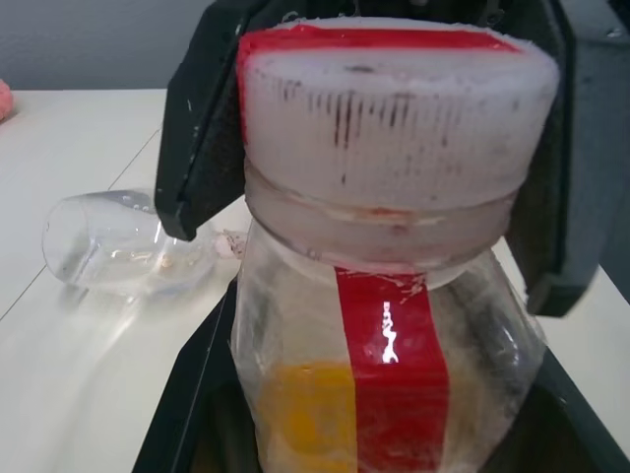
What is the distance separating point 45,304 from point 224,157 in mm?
252

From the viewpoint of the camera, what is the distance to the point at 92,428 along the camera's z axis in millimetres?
189

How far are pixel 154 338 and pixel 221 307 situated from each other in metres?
0.181

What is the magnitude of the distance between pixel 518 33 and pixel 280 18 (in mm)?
41

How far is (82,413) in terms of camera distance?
195mm

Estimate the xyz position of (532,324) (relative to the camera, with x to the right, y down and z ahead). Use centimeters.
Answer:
(3.6, 1.4, 6.4)

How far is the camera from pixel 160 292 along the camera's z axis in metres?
0.244

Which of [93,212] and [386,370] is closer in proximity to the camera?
[386,370]

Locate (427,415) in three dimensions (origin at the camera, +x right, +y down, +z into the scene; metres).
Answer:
(0.016, 0.025, 0.054)

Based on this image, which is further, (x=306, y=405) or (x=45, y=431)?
(x=45, y=431)

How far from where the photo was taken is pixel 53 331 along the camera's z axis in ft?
0.761

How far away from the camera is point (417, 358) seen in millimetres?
53

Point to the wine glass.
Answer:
[107, 241]

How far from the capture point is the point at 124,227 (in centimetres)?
22.8

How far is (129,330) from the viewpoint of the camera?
23.1 cm

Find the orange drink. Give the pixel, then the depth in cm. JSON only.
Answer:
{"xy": [300, 413], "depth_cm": 5.5}

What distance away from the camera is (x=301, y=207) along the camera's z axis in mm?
53

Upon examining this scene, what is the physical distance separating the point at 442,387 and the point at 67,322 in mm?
252

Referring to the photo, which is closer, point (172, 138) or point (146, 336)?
point (172, 138)
